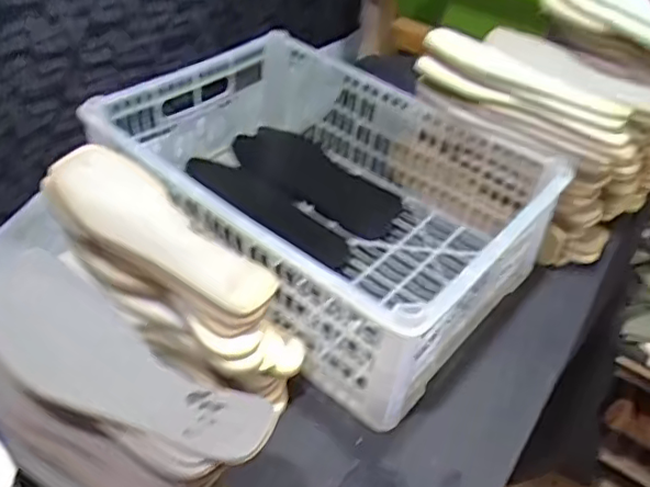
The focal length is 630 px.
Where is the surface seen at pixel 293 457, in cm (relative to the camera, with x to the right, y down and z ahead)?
(-2.7, 18.5, 54.0)

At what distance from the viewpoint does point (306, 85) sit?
838 mm

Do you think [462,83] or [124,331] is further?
[462,83]

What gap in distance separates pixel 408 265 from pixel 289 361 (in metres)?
0.227

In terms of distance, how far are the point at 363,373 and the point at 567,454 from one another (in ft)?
2.657

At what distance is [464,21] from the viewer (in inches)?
58.11

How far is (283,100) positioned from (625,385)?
2.421 ft

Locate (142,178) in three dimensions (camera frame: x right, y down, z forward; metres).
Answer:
(-0.168, -0.060, 0.577)

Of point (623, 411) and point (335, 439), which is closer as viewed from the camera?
point (335, 439)

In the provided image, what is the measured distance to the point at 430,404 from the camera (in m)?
0.596

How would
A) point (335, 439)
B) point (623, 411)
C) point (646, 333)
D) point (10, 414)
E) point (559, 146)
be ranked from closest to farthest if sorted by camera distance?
point (10, 414) → point (335, 439) → point (559, 146) → point (646, 333) → point (623, 411)

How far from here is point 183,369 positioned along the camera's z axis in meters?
0.579

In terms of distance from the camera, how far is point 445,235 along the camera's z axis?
76.9 centimetres

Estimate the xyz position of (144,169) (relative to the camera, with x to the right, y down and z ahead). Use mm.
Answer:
(-171, -70, 594)

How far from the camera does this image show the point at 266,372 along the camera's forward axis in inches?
21.62

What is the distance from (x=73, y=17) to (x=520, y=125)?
54.7 cm

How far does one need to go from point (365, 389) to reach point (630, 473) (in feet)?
3.211

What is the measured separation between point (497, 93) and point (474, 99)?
1.04 inches

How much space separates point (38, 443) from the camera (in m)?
0.486

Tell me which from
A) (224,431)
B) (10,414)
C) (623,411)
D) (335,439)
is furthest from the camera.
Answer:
(623,411)

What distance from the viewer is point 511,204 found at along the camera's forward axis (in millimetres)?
724

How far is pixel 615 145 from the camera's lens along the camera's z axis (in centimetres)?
65.8

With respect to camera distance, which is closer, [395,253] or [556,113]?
[556,113]
